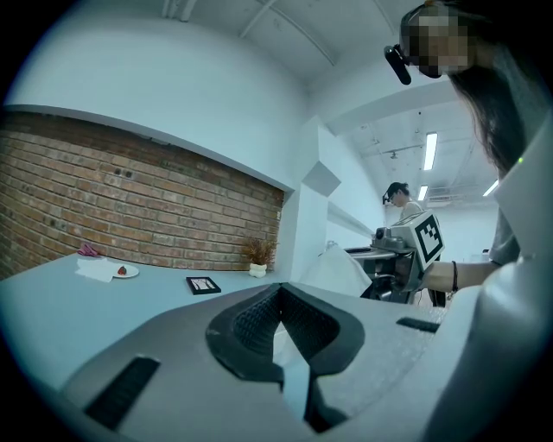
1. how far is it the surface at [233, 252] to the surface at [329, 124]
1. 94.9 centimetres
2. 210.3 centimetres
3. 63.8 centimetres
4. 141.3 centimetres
4
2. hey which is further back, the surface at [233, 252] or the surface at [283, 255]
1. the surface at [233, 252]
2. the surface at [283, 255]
2
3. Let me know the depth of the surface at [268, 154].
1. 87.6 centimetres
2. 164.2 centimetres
1
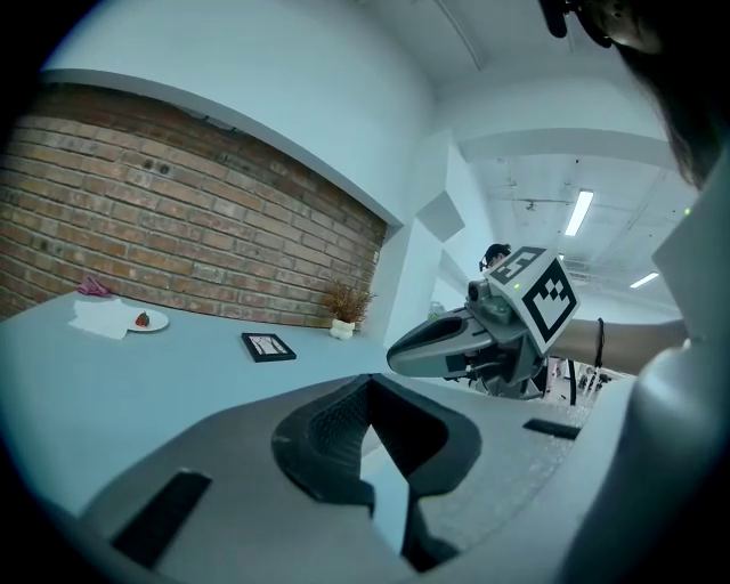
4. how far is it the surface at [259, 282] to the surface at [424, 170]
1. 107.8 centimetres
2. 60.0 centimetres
1
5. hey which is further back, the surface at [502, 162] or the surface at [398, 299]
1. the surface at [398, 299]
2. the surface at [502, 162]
2
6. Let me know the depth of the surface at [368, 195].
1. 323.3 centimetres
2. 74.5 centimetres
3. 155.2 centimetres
2
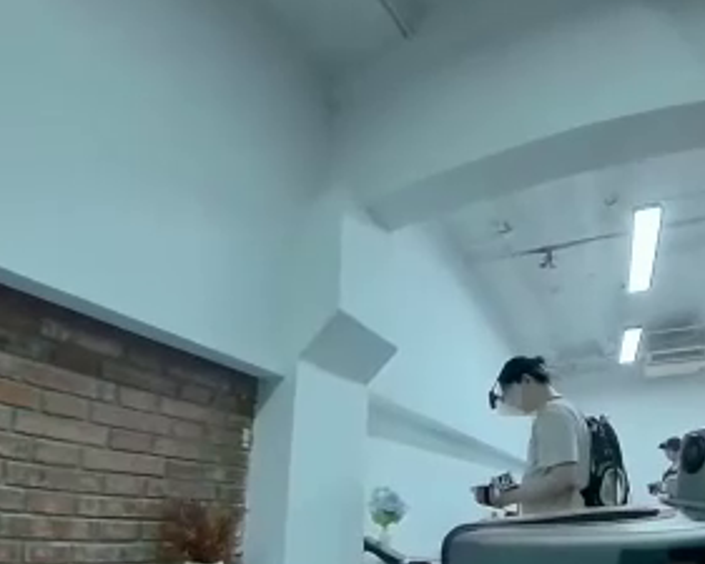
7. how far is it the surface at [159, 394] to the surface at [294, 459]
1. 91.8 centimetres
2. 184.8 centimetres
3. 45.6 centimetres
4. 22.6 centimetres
3
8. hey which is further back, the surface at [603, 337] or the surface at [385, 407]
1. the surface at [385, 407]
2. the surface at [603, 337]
2
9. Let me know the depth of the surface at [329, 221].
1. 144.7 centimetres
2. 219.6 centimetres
1
